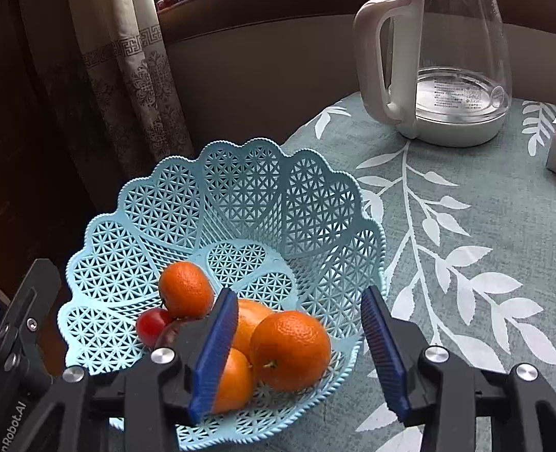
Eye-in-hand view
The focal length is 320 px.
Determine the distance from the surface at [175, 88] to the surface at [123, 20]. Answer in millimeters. They're about 258 mm apart.
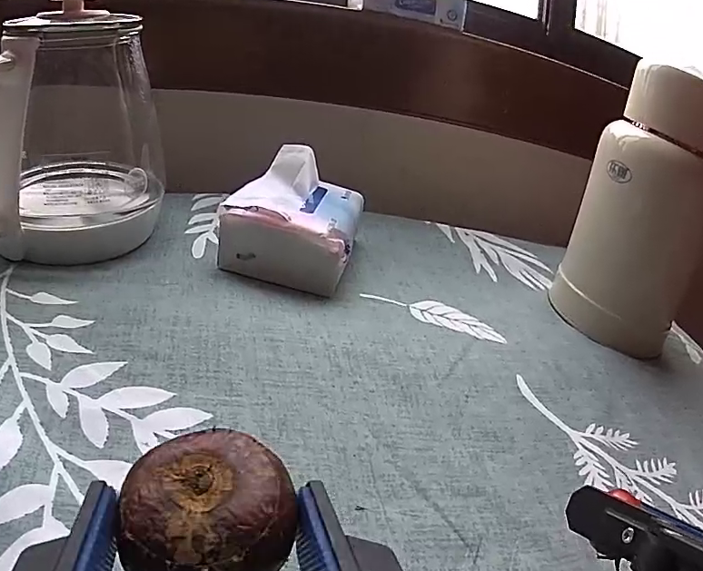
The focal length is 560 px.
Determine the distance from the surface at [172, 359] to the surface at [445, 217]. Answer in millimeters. They're about 477 mm apart.
